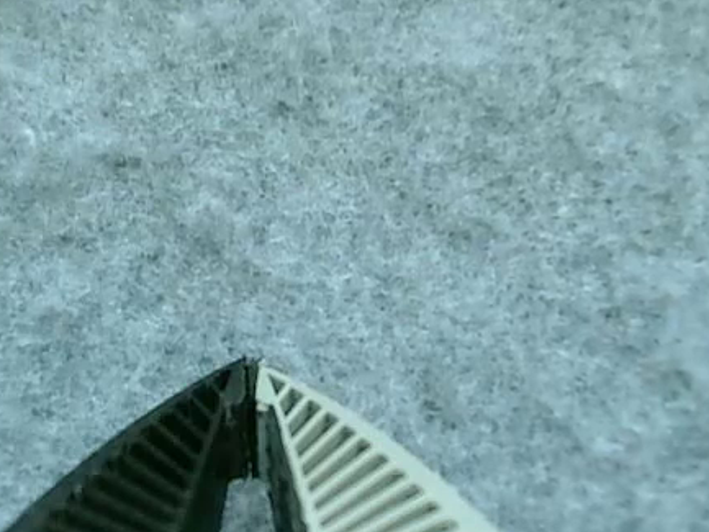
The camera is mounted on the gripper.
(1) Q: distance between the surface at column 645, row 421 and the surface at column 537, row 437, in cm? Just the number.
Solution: 1.8
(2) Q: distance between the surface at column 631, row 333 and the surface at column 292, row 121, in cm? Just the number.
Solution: 6.9
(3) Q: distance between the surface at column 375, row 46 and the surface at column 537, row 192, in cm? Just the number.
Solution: 3.8
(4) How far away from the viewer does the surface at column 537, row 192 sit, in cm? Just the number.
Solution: 13.4
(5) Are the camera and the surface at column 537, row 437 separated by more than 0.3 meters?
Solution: no
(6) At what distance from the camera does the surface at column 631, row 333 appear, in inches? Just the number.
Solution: 5.2
